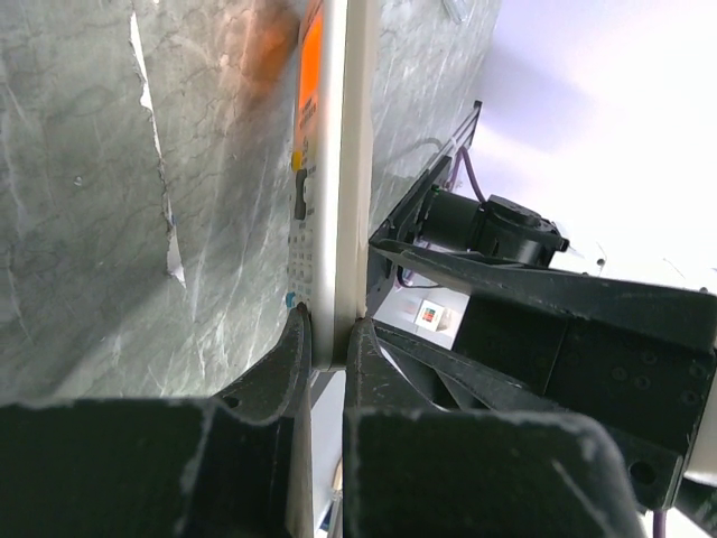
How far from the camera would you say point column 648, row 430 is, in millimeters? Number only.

155

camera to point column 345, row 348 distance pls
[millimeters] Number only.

109

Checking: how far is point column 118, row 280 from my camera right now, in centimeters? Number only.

13.1

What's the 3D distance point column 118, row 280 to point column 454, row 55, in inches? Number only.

15.9

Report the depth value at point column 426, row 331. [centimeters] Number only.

92.1

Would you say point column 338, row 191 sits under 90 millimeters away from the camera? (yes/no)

no

